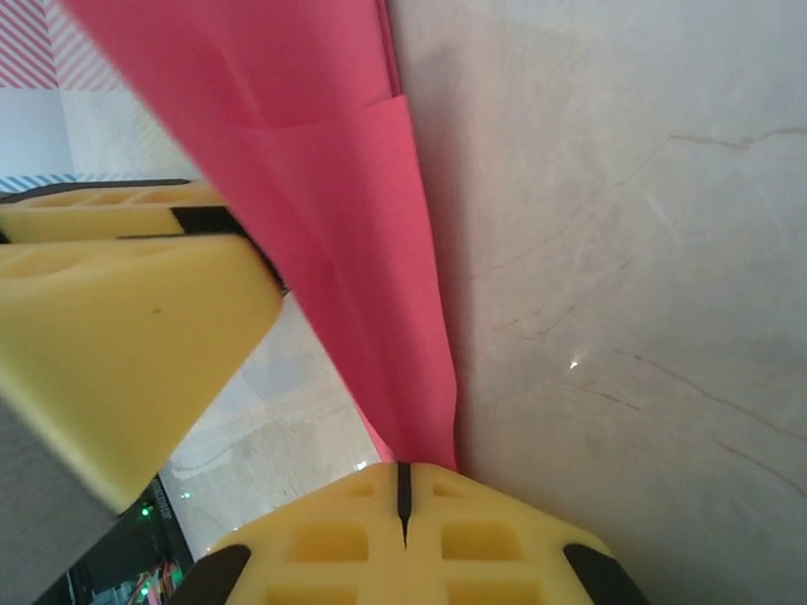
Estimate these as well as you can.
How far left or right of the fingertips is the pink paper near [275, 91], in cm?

2.3 centimeters to the left

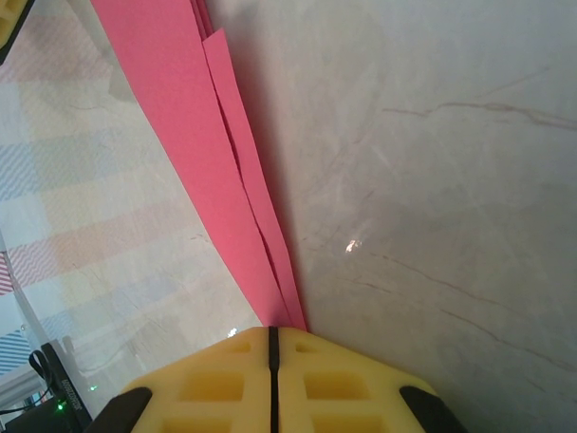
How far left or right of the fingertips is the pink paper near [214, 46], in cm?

1.3 centimeters to the left

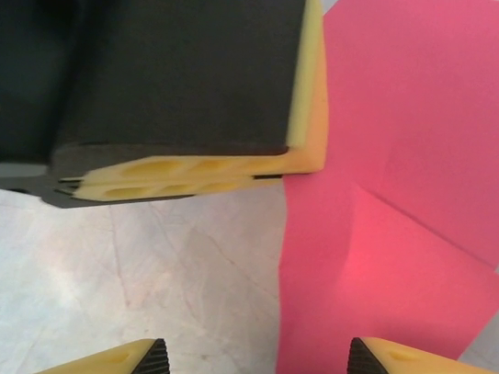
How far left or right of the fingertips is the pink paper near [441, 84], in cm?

7.4 centimeters to the right

